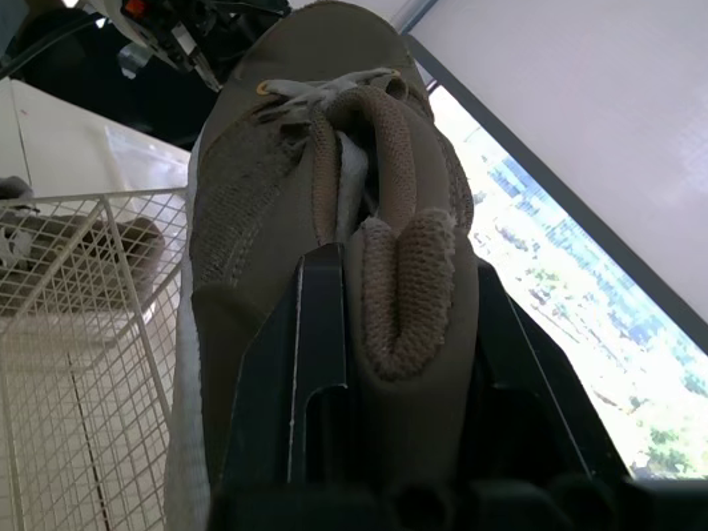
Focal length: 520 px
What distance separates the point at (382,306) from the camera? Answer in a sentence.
Relative to the camera, the point at (382,306) sits at a depth of 70mm.

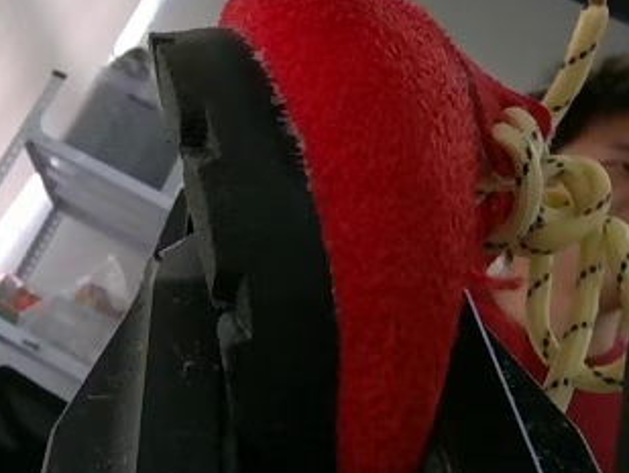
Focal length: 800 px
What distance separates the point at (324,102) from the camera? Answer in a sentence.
Relative to the camera, the point at (324,102) sits at a depth of 69mm.

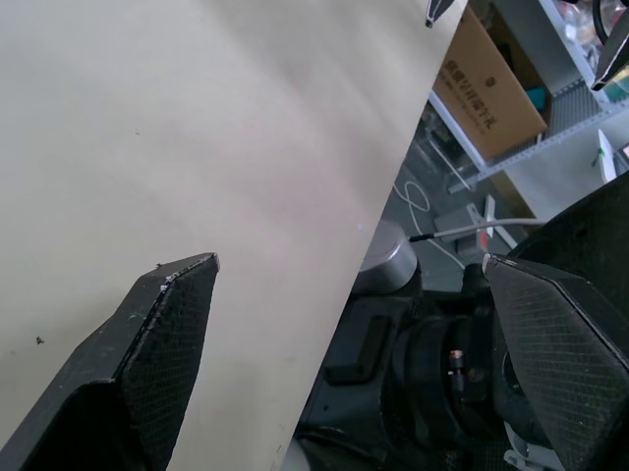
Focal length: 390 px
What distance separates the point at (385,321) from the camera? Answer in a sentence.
Relative to the camera, the point at (385,321) sits at a depth of 296mm.

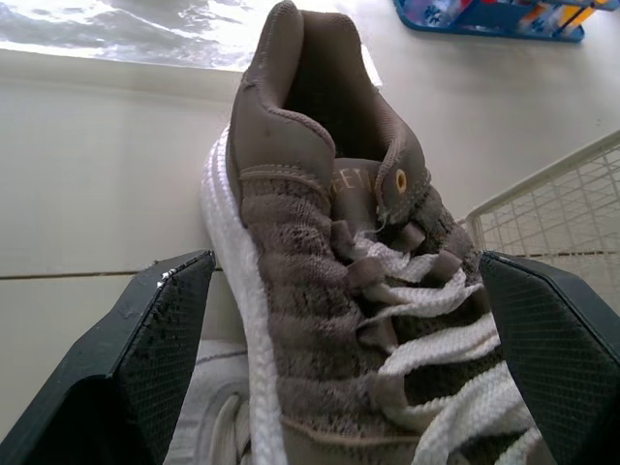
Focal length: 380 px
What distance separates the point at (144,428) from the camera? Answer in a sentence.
Relative to the camera, the point at (144,428) sits at a depth of 63mm.

